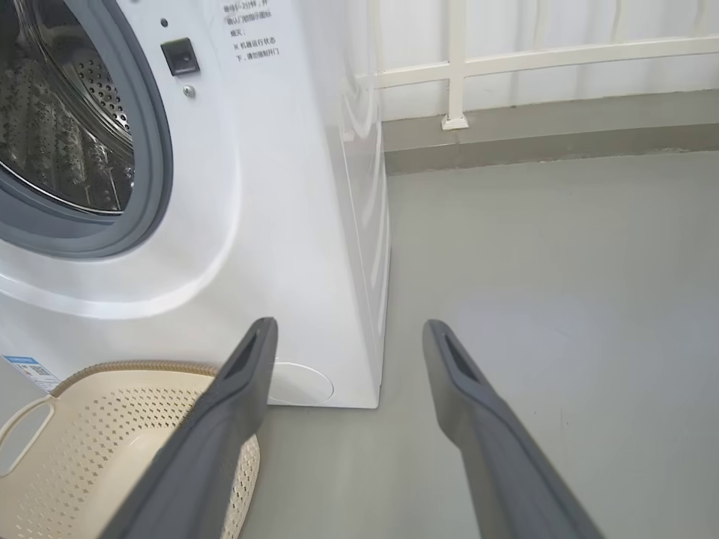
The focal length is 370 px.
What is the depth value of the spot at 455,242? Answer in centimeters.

75.2

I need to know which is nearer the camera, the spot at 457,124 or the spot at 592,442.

spot at 592,442

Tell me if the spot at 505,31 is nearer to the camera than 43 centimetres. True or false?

False

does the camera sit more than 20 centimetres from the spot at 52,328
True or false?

True

